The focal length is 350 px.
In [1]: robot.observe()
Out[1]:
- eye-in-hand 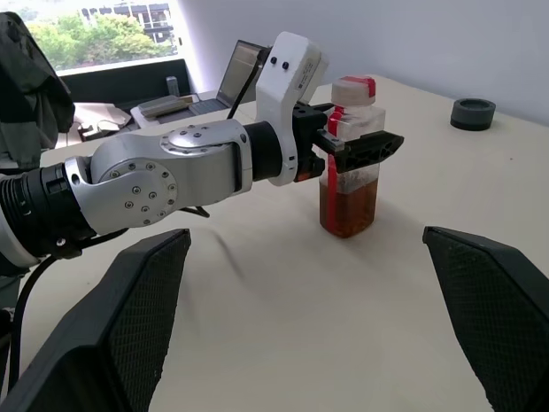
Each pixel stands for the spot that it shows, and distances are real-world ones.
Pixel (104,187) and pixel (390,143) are 0.231 m apart.
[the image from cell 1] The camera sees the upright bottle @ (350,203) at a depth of 0.343 m.
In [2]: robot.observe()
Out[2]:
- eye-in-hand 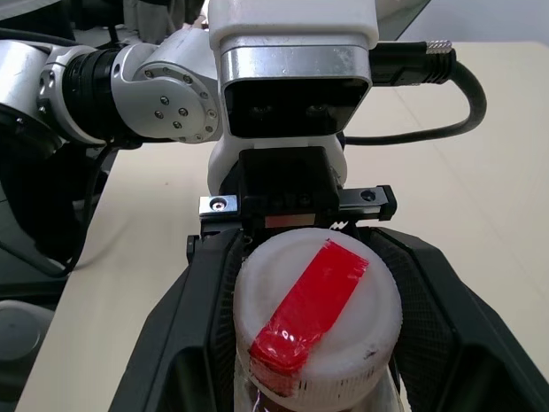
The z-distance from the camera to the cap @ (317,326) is 0.068 m.
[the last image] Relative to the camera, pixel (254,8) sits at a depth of 0.081 m.
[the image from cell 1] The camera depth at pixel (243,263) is 0.348 m.
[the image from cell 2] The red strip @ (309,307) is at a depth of 0.070 m.
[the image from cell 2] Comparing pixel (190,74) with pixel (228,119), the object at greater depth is pixel (190,74).
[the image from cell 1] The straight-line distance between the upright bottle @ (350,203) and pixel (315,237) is 0.056 m.
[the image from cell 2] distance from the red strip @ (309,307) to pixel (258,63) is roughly 0.057 m
